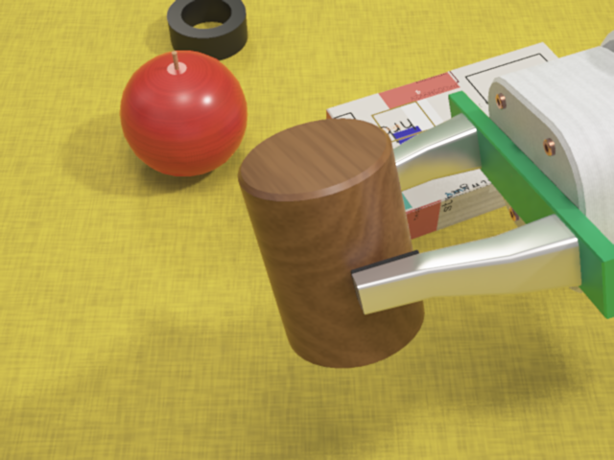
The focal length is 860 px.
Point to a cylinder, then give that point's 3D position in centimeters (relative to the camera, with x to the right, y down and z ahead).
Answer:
(327, 233), at (0.5, 0.1, 22.9)

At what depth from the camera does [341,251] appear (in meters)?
0.233

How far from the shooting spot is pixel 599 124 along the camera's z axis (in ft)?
0.750

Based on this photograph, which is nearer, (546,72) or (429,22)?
(546,72)

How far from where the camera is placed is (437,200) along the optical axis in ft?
1.420

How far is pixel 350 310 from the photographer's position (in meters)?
0.243

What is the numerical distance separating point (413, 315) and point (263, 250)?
0.049 m

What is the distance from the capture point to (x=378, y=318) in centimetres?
24.7

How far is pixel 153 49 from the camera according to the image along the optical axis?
1.805 ft

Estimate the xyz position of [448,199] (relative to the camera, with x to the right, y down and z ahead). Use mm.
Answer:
(71, -15, 435)

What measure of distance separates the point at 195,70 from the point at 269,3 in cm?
15.8

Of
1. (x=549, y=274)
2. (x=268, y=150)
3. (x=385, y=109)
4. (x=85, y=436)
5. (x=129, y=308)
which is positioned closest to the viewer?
(x=549, y=274)

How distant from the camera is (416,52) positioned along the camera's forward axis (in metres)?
0.545

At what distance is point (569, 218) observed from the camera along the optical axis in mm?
226

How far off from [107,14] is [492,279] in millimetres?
421

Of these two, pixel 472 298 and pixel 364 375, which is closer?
pixel 364 375

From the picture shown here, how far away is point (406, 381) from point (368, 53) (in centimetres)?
23.5

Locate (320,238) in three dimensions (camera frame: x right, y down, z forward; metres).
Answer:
(0.004, 0.002, 0.230)
